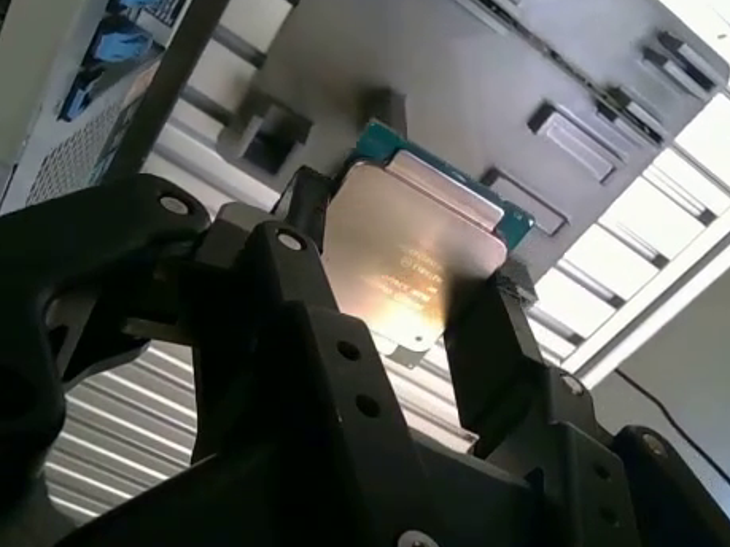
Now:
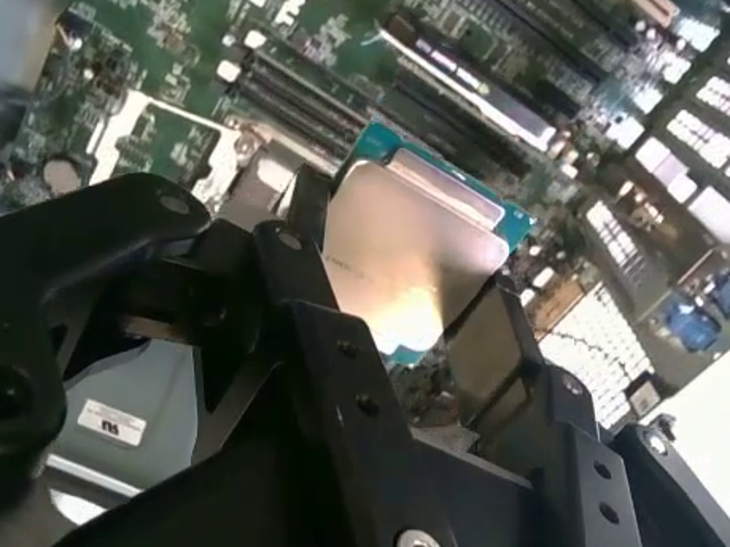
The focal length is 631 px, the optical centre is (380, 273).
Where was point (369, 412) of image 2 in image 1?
on the gripper
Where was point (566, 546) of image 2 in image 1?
on the gripper
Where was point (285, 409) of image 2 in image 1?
on the gripper
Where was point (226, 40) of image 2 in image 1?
out of view
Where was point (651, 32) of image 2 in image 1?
out of view
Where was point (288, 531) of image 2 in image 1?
on the gripper
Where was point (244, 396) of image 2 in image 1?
on the gripper
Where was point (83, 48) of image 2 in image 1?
out of view
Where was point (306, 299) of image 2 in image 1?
on the gripper
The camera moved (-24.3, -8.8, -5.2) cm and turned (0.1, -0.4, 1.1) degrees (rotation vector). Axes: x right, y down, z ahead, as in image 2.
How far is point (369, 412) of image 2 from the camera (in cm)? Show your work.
Match in image 1: it moves with the camera, so can't triangulate
Depth by eye ≈ 7.9 cm
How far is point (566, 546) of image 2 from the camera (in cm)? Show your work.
Match in image 1: it moves with the camera, so can't triangulate
Depth by eye ≈ 7.6 cm
